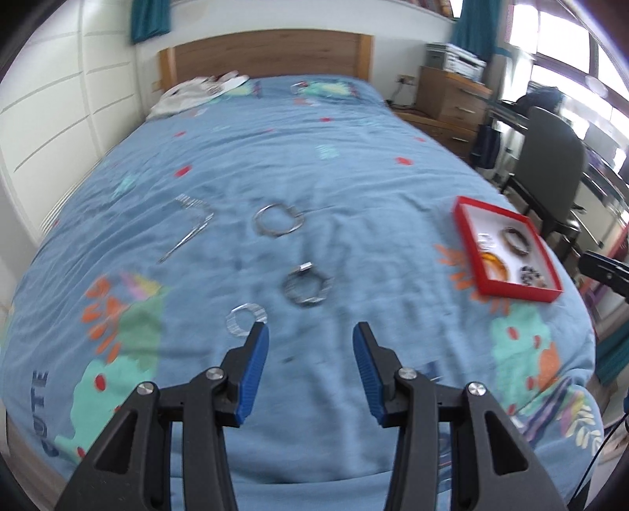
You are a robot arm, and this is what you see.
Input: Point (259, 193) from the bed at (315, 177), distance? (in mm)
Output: Around 115 millimeters.
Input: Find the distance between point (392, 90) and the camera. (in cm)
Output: Around 150.8 centimeters.
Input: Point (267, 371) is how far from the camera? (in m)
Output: Around 0.224 meters.
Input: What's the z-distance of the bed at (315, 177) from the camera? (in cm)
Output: Around 44.6 centimeters.
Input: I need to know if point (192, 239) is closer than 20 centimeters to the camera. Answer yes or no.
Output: No.
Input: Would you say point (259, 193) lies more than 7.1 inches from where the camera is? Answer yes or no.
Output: Yes.
